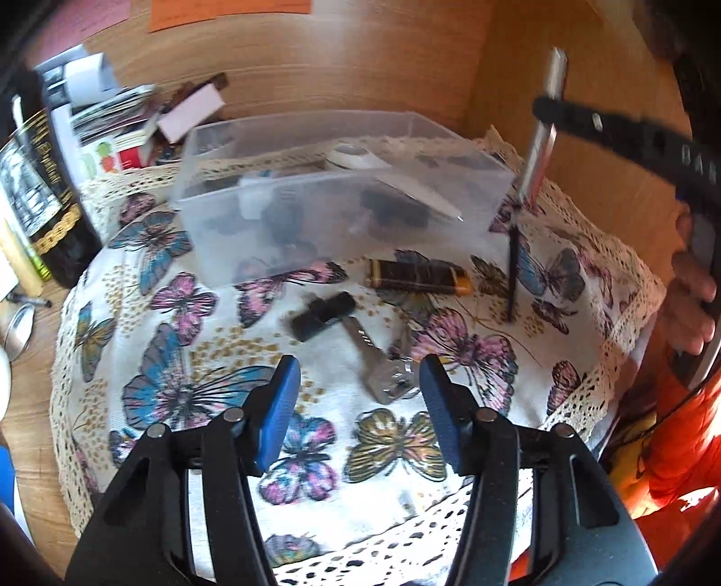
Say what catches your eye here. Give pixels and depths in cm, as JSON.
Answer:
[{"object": "keys", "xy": [383, 364], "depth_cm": 15.4}, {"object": "bin", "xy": [339, 202], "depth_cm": 15.8}, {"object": "butterfly cloth", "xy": [180, 397], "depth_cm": 12.0}, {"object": "dark lighter", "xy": [419, 279], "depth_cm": 18.8}, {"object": "torch", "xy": [540, 130], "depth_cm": 10.9}, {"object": "black stick", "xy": [322, 314], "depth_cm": 16.8}]

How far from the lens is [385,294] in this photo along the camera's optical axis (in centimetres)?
18.8

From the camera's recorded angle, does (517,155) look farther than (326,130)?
Yes

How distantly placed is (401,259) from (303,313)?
9.0cm

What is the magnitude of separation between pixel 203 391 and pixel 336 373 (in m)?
0.076

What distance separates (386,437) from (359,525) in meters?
0.050

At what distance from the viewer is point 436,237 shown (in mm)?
234

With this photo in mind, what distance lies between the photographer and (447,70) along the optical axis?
1.130ft

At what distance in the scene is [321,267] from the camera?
0.196 meters

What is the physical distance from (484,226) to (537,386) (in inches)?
6.31

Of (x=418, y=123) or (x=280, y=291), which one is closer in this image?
(x=280, y=291)

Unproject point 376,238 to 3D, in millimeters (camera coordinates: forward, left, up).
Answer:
(201, -12, 39)

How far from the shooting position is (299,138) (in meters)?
0.271

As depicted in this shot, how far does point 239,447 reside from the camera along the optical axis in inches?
2.51

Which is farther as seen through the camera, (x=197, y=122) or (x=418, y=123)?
(x=418, y=123)

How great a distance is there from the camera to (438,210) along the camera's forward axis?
0.204m

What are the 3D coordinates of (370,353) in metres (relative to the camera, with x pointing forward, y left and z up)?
(0.158, -0.005, -0.036)

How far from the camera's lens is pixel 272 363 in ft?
0.475
